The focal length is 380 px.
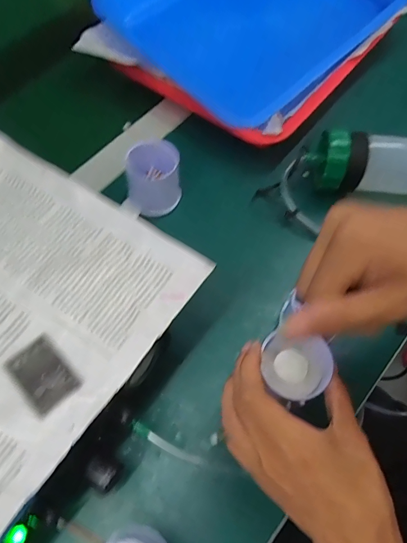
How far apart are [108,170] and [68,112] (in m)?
0.121

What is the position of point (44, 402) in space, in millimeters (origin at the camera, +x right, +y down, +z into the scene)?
(-102, 86, 237)

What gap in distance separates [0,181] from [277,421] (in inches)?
11.35

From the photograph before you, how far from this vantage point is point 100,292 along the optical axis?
0.915ft

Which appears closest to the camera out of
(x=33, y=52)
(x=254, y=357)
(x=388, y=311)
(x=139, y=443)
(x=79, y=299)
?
(x=388, y=311)

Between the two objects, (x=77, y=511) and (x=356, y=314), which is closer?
(x=356, y=314)

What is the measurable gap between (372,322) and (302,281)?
4.3 centimetres

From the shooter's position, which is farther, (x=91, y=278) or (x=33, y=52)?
(x=33, y=52)

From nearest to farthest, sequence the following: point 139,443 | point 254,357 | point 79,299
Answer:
1. point 254,357
2. point 79,299
3. point 139,443

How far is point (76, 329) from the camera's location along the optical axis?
10.45 inches

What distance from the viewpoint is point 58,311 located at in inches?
10.75

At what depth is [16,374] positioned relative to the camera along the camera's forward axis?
25.2 centimetres

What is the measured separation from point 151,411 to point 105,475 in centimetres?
6.7

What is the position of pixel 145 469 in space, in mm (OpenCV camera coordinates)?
(-49, 168, 298)

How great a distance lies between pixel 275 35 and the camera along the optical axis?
2.057ft

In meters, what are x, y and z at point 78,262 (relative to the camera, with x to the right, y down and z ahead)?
(-0.094, -0.004, 0.291)

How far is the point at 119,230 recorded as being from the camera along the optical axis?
0.980 ft

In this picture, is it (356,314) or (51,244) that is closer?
(356,314)

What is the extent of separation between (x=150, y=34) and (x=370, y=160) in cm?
44.0

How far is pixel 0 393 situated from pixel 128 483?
0.420 feet

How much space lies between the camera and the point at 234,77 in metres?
0.689

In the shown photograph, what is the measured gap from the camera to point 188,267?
0.280m

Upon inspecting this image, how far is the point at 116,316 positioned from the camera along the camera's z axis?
269mm
